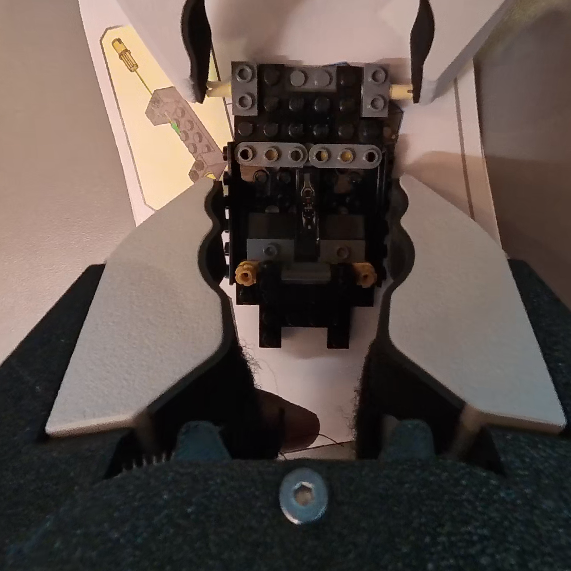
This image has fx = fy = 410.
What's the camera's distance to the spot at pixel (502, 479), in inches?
Around 2.2 in.
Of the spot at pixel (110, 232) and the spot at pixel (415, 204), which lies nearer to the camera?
The spot at pixel (415, 204).
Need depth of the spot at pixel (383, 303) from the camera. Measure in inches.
Around 3.2 in.
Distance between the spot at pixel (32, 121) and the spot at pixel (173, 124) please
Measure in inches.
Around 2.1 in.
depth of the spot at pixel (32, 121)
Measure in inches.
Around 5.9 in.
